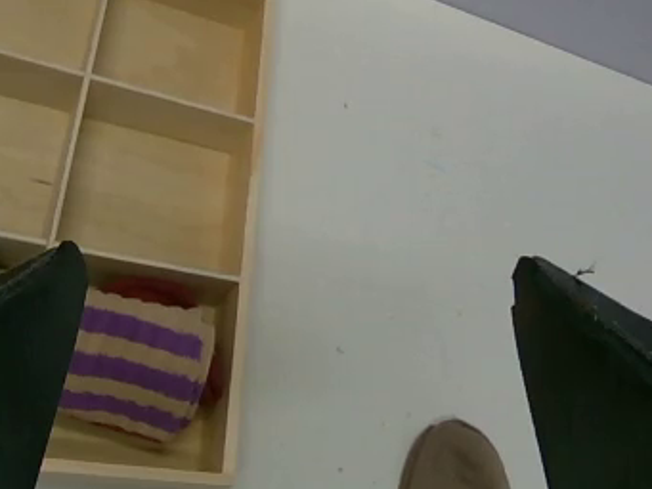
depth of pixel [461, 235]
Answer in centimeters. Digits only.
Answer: 59.0
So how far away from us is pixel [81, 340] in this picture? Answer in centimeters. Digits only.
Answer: 37.5
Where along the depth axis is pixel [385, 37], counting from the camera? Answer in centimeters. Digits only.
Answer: 62.6
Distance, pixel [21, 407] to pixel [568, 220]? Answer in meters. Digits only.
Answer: 0.588
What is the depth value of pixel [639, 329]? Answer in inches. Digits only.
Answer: 4.2
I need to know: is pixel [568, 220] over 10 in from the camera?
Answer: yes
